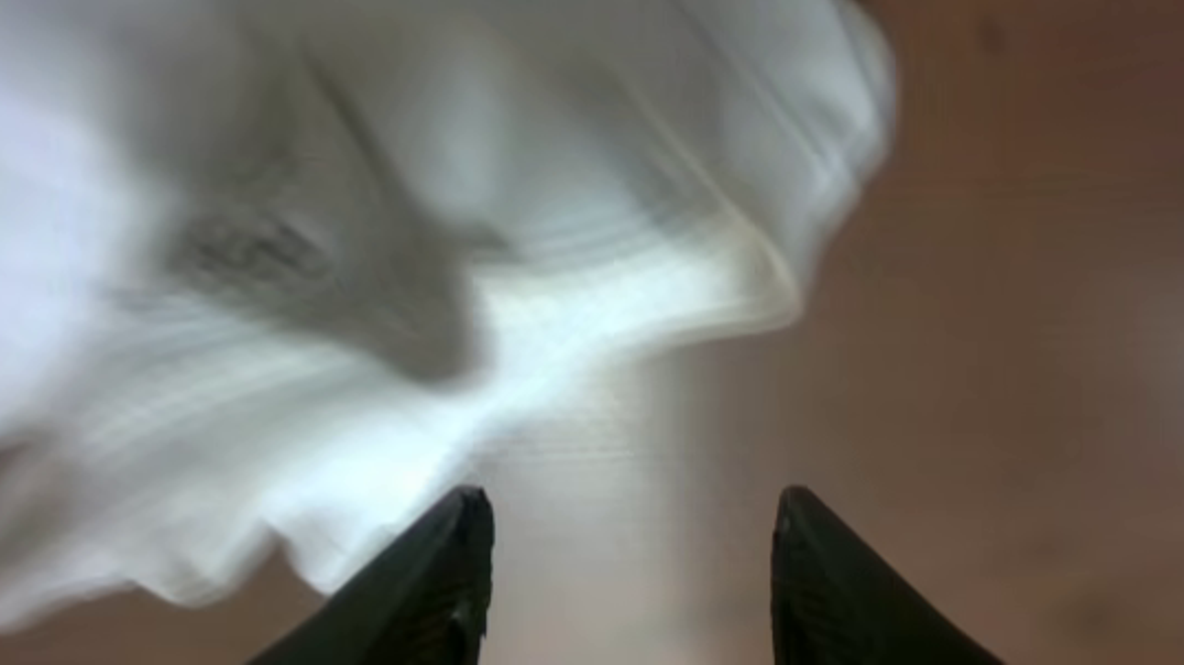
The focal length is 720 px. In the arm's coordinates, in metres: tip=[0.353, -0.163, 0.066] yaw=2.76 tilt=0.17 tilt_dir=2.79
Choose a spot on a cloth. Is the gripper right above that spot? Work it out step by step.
Cloth: at (401, 139)
Where the gripper would land: (559, 272)
Gap right in the image: about -0.031 m
Gap up in the image: about 0.032 m
Image right, in the arm's axes = (cos(yaw), sin(yaw)) = (cos(2.76), sin(2.76)) = (-0.928, 0.372)
Image up, in the arm's axes = (-sin(yaw), cos(yaw)) = (-0.372, -0.928)
Move = gap right * image right + gap up * image up = -0.031 * (-0.928, 0.372) + 0.032 * (-0.372, -0.928) = (0.017, -0.041) m
Target = tip + move = (0.353, -0.163) + (0.017, -0.041) = (0.370, -0.204) m
Distance to move = sqrt(0.017^2 + (-0.041)^2) = 0.044 m
Lined up (within 0.02 m)? 0.044 >= 0.02, so no
